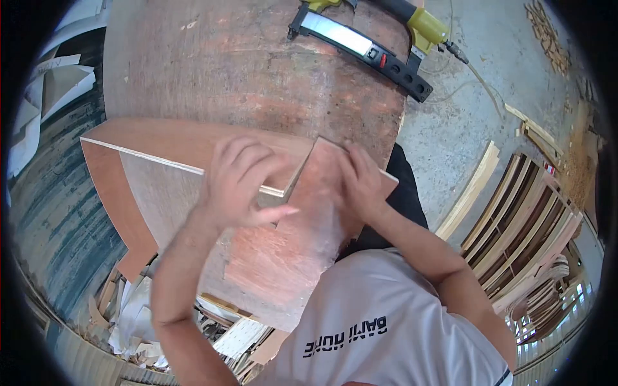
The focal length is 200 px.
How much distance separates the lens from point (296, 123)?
1.325 ft

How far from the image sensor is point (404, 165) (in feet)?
2.637

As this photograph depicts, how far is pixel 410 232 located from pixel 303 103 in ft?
1.097

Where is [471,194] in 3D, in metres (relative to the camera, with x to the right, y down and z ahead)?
(1.191, 0.002, 1.088)

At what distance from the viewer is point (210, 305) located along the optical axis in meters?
1.367

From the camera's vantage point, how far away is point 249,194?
0.723 ft

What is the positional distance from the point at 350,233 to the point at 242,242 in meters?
0.386

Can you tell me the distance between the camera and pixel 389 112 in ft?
1.131

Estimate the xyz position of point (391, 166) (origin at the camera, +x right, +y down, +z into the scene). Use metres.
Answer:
(0.317, -0.108, 0.712)

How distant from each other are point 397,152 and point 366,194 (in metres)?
0.628

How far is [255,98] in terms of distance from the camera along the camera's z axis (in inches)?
15.09

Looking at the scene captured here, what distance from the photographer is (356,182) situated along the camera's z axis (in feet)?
1.197

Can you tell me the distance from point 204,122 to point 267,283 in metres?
0.697

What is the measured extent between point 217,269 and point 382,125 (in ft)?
3.242

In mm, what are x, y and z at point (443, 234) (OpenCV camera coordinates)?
(1084, 322, 1316)

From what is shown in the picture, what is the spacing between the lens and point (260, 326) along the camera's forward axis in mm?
1731

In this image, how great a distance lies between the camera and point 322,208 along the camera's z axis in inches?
19.17
